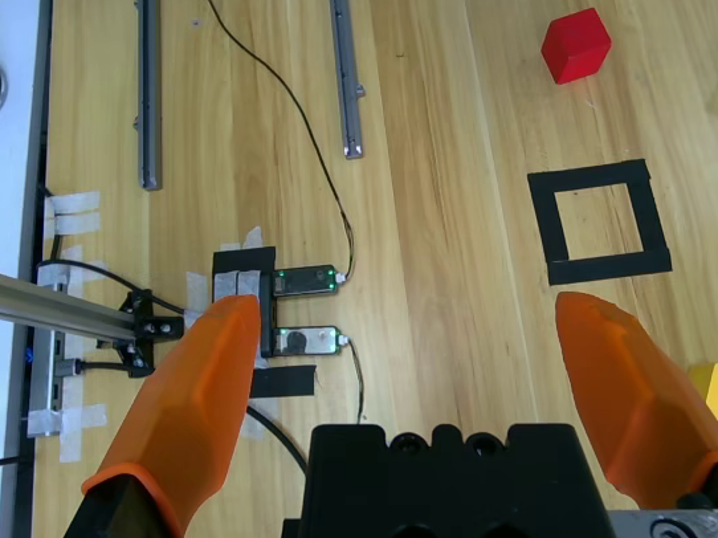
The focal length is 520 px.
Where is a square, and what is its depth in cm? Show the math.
Location: (655, 257)
Opposite edges: (540, 230), (658, 214)
Span in the image = √((658 − 540)² + (230 − 214)²) = 119 px
Physical span ≈ 10.1 cm
Distance = focal length × physical span / span in the image = 520 × 10.1 / 119 = 44.1 cm
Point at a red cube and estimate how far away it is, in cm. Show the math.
Location: (578, 43)
Opposite edges: (564, 16), (588, 75)
Span in the image = √((588 − 564)² + (75 − 16)²) = 64 px
Physical span ≈ 5.5 cm
Distance = focal length × physical span / span in the image = 520 × 5.5 / 64 = 44.7 cm
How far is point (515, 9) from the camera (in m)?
0.495
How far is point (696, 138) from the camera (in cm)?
45.3
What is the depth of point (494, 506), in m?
0.070
